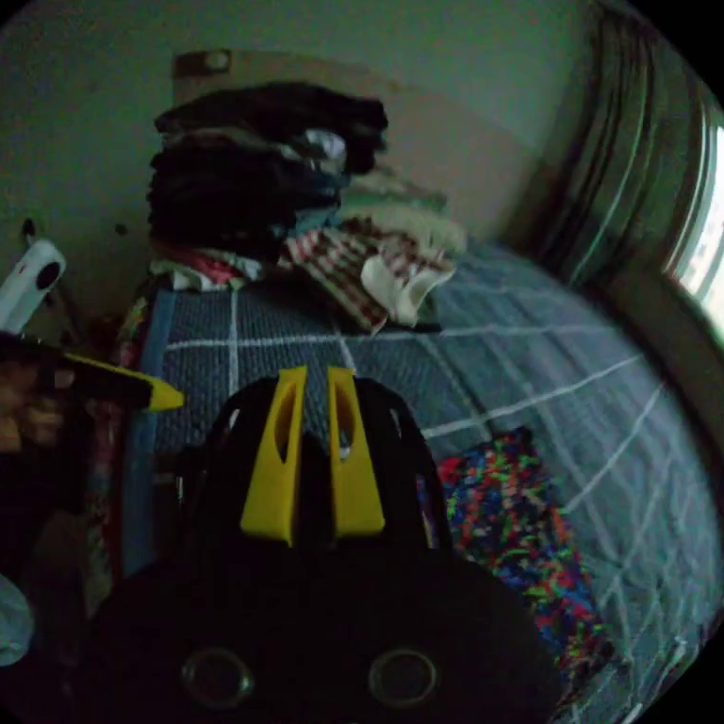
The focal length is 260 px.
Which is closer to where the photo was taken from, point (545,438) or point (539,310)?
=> Point (545,438).
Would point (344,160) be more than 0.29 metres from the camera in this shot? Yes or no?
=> Yes.
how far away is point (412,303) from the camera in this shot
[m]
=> Roughly 0.573 metres.
